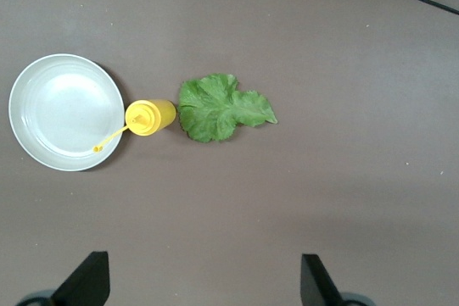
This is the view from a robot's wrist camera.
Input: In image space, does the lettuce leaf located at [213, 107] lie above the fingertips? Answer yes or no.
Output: yes
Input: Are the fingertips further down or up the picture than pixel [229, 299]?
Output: up
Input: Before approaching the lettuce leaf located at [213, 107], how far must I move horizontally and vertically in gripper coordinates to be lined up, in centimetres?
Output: 1.3 left, then 7.2 up
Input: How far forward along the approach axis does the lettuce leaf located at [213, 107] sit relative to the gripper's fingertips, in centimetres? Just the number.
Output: 40.8
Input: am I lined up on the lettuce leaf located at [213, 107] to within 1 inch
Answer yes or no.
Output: no
